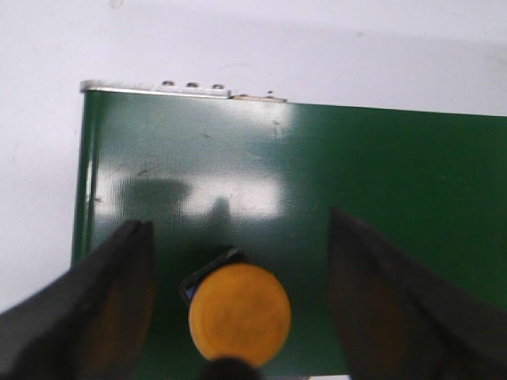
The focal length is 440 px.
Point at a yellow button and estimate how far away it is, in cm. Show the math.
Position in the image: (240, 309)
Edge pixels: (191, 305), (289, 321)
Apparent size = √((289 − 191)² + (321 − 305)²) = 99 px
Real size ≈ 3.7 cm
Depth = focal length × real size / apparent size = 440 × 3.7 / 99 = 16.4 cm
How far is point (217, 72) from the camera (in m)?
0.31
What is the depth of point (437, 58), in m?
0.33
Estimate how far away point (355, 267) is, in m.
0.10
